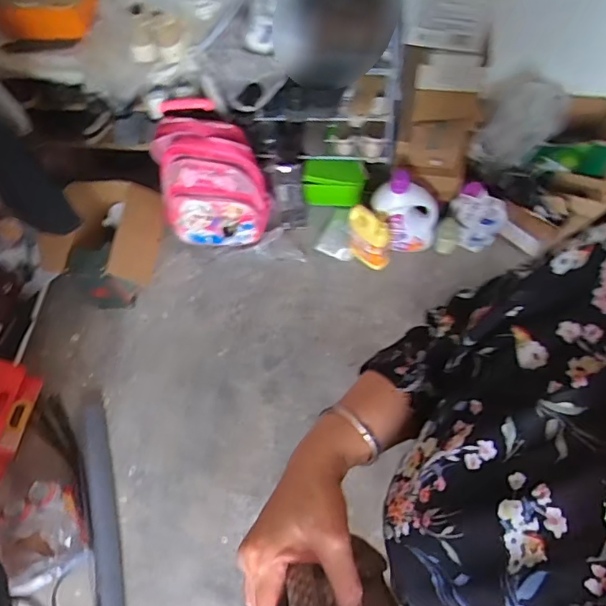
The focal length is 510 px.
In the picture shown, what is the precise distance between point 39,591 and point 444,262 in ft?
5.206

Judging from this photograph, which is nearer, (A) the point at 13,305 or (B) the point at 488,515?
(B) the point at 488,515

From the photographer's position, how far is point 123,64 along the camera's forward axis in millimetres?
1456

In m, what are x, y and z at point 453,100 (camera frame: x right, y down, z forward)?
(0.446, -0.602, 1.520)

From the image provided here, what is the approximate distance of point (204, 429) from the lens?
1575 millimetres

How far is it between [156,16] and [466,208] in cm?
108.9

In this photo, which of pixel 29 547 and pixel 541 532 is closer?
pixel 541 532

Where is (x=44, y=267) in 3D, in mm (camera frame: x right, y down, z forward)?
(-846, -117, 1680)

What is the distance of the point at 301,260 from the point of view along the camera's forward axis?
1.856 metres

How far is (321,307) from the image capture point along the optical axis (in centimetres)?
172.3

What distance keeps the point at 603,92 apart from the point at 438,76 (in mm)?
760

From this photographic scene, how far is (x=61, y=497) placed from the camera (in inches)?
54.22

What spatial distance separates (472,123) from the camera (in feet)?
5.337

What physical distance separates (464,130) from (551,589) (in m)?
1.598

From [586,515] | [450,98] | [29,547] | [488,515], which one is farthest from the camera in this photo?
[450,98]

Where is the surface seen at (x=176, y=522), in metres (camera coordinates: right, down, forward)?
(-0.355, 0.617, 1.441)

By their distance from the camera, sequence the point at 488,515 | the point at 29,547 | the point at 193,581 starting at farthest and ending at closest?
the point at 193,581, the point at 29,547, the point at 488,515

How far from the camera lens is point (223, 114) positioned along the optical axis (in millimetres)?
1615

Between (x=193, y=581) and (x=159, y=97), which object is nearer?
(x=193, y=581)

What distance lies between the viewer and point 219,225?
1.739m

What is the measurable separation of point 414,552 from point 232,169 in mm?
1368

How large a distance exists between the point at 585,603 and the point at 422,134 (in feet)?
5.047

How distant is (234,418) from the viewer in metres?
1.595
